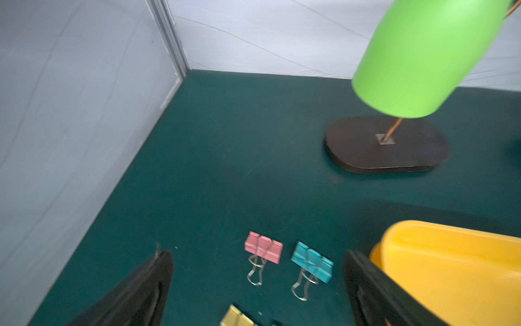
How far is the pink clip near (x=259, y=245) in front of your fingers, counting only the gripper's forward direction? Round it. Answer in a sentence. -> The axial distance from the jaws to the pink clip near (x=259, y=245) is 12 cm.
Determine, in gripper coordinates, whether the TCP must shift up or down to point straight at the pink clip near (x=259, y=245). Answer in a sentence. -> To aim directly at the pink clip near (x=259, y=245), the end effector must shift, in its own frame, down.
